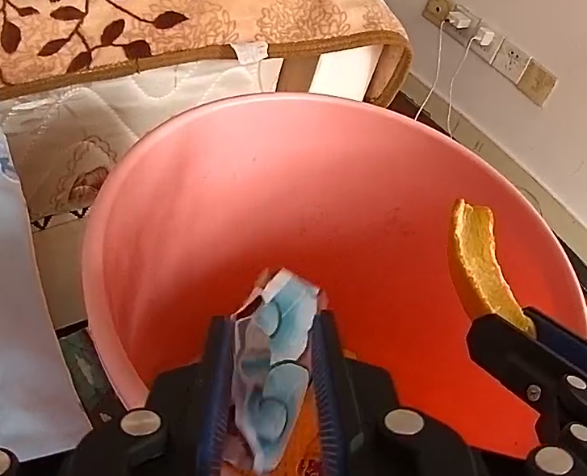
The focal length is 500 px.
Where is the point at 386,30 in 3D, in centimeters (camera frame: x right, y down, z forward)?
(9.4, -20.4, 45.6)

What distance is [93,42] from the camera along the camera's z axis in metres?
0.320

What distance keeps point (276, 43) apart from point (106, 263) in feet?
1.027

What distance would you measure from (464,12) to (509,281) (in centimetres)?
111.8

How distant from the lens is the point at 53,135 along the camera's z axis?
1.185ft

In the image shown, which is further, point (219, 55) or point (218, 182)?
point (219, 55)

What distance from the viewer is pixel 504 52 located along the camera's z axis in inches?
42.93

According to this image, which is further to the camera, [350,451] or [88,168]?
[88,168]

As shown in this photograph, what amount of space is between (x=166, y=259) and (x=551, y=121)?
1119mm

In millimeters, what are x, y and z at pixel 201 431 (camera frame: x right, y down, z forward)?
(-15, 33, 78)

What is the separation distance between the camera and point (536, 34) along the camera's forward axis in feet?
3.345

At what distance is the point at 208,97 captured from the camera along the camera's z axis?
17.32 inches

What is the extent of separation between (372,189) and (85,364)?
257mm

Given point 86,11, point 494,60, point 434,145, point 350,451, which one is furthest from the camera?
point 494,60

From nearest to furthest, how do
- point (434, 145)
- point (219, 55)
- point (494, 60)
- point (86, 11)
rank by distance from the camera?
point (434, 145) < point (86, 11) < point (219, 55) < point (494, 60)

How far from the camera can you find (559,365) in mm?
134

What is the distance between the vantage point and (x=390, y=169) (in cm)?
28.4

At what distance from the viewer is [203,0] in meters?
0.369

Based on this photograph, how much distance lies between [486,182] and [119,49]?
268mm

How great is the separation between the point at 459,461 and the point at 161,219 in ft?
0.603

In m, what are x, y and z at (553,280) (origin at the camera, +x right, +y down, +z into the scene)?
(0.129, 0.023, 0.223)

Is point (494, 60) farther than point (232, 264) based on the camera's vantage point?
Yes

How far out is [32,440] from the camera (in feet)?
0.453
